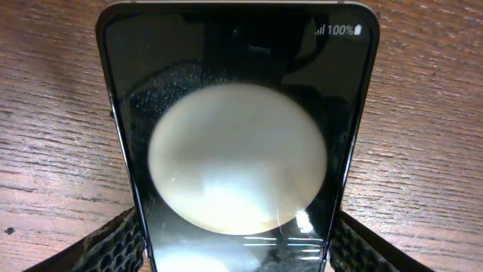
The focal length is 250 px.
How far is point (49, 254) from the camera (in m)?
0.10
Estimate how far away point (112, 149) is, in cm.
8.4
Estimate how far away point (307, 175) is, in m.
0.08
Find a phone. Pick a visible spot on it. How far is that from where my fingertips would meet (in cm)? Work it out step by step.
Where the fingertips would meet: pixel (239, 223), depth ≈ 9.5 cm
Phone: pixel (237, 75), depth ≈ 6.6 cm
Ahead = object depth - fingertip depth = 6.6 - 9.5 = -2.9 cm
Right of the fingertips ≈ 0.0 cm
Down from the fingertips ≈ -5.0 cm
Straight-line distance = sqrt(ahead^2 + right^2 + down^2) = sqrt((-2.9)^2 + 0.0^2 + (-5.0)^2) = 5.8 cm
